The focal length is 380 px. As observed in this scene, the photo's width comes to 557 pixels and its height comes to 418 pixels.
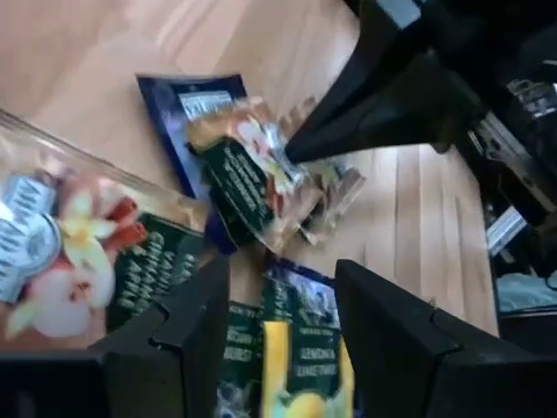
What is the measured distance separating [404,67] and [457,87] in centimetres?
3.7

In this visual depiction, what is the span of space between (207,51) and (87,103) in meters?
0.075

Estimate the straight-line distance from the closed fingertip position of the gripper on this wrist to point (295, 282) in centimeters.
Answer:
6.7

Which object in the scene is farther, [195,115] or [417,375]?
[195,115]

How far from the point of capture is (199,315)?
6.8 cm

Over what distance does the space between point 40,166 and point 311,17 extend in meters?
0.237

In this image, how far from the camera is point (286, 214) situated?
0.578 feet

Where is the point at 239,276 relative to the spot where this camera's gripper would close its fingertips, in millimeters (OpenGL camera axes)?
(-19, -7, -40)

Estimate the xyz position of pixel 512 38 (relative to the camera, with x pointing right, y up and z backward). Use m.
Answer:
(0.097, 0.071, -0.161)

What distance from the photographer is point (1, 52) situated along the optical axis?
109mm

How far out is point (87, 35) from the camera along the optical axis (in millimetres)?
134

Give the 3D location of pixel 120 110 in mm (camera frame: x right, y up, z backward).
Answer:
(-59, 36, -135)

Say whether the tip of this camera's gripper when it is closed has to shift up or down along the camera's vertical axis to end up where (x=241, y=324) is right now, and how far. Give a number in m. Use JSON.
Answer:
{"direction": "down", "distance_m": 0.024}

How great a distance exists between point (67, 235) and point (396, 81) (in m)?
0.148

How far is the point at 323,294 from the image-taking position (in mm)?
188

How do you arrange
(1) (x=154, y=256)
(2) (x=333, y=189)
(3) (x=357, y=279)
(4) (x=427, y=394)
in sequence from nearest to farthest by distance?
(4) (x=427, y=394) < (3) (x=357, y=279) < (1) (x=154, y=256) < (2) (x=333, y=189)

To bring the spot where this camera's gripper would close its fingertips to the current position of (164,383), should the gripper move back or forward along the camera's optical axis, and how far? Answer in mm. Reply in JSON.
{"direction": "back", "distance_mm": 64}

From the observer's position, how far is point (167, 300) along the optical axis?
0.245 ft

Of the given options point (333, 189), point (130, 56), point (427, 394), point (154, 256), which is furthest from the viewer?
point (333, 189)

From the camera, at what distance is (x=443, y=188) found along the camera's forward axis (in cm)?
41.0

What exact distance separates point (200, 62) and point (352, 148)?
3.36 inches

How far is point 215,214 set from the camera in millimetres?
150

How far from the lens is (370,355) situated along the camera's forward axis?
0.270 ft

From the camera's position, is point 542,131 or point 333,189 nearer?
point 542,131

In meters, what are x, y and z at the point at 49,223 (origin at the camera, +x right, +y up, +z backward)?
(-0.065, -0.004, -0.102)

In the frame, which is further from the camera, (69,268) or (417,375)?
(69,268)

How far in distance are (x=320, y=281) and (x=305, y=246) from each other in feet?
0.062
